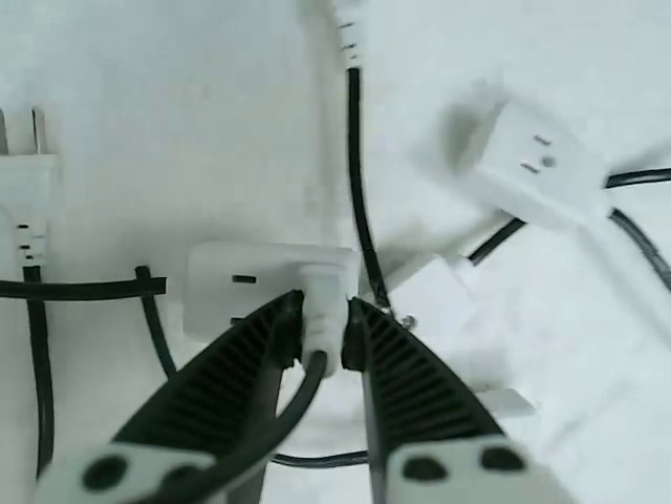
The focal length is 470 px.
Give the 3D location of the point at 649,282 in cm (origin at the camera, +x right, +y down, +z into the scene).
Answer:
(13.2, 1.5, 19.7)

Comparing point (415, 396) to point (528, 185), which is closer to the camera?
point (415, 396)

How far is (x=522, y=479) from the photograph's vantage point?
7.2 cm

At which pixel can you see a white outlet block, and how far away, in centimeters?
(236,289), 14.6 centimeters

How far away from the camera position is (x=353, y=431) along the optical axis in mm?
187

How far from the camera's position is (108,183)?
17.7 centimetres

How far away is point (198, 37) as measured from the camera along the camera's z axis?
0.178 meters

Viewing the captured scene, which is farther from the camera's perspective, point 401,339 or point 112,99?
point 112,99

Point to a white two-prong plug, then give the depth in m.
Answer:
(322, 305), 0.128 m

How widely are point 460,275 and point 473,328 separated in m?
0.029

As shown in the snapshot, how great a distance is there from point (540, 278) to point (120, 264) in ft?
0.537

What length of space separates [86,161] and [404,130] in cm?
11.9

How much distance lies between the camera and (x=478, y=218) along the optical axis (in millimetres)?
189

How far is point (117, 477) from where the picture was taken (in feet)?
0.233

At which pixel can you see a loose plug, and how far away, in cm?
(26, 173), 17.3 cm

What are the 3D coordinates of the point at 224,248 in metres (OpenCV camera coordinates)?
(-0.032, 0.001, 0.146)

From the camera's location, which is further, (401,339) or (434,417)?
(401,339)

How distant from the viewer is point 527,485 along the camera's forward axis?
2.80 inches

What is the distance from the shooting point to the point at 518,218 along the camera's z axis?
183 mm

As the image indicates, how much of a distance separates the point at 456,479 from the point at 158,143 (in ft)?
0.503
